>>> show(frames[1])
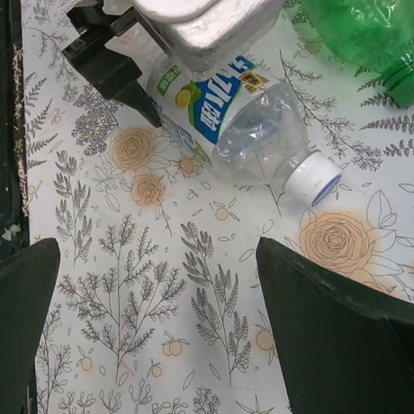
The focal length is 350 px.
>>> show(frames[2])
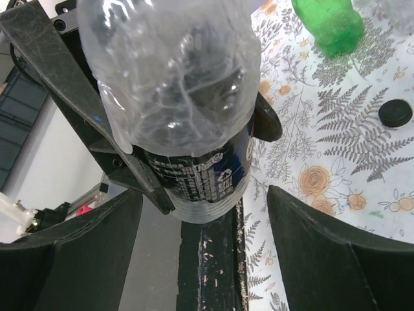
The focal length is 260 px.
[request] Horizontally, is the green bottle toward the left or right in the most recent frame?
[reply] right
